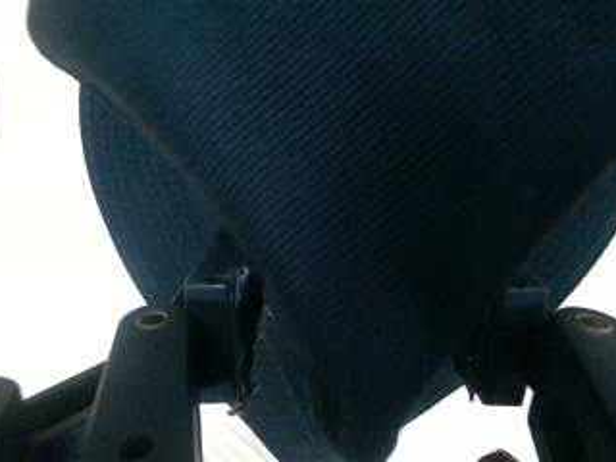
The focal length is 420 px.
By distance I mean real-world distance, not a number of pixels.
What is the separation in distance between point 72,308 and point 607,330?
210 millimetres

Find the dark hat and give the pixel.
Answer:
(378,174)

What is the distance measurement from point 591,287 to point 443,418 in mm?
92

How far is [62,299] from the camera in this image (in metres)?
0.199

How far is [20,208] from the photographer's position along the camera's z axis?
19.6cm

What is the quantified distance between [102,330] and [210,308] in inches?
6.05

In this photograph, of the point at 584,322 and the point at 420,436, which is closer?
the point at 584,322

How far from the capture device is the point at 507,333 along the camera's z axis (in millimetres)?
78

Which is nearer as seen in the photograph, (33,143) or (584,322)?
(584,322)

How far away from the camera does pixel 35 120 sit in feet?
0.633

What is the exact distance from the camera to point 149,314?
0.074 m

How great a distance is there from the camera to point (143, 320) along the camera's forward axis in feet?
0.238

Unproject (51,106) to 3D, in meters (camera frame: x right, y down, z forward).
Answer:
(-0.120, -0.058, 0.192)

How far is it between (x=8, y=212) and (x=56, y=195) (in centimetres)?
2.5

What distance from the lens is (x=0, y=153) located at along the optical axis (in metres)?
0.194

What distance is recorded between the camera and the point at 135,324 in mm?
71

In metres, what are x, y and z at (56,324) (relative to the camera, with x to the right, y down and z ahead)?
(-0.122, 0.045, 0.200)
